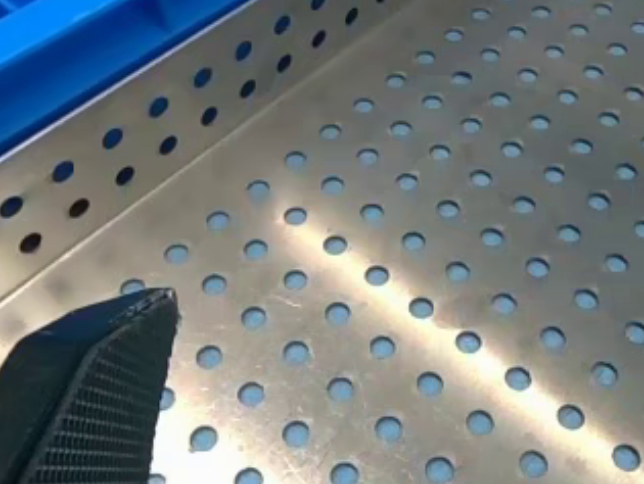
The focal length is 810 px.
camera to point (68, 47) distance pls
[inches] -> 8.6
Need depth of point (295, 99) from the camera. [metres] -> 0.278
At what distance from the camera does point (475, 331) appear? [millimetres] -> 223
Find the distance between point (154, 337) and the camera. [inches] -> 3.7
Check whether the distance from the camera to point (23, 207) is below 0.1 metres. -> nope
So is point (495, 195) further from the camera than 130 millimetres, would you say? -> yep
